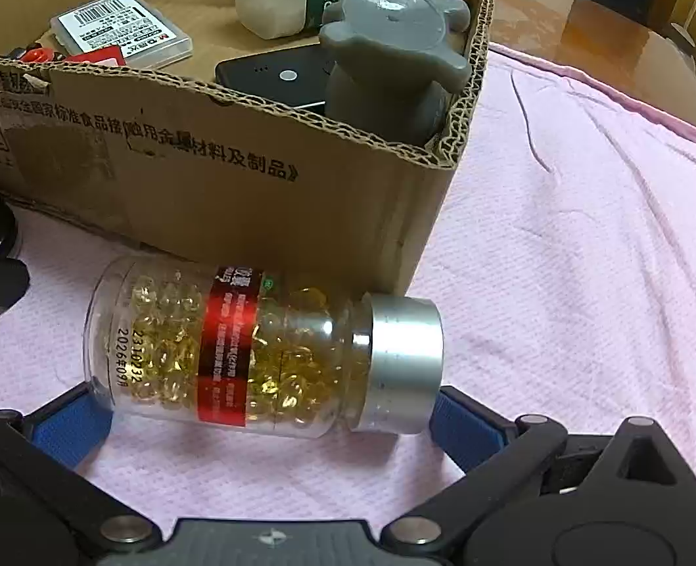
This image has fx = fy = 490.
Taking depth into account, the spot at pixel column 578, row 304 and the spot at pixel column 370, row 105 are 4.7 in apart.
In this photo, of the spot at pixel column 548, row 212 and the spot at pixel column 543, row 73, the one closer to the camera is the spot at pixel column 548, row 212.
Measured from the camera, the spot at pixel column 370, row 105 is 5.4 in away.
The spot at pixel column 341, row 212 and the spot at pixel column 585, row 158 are 7.5 in apart.
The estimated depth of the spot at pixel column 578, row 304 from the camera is 7.4 in.
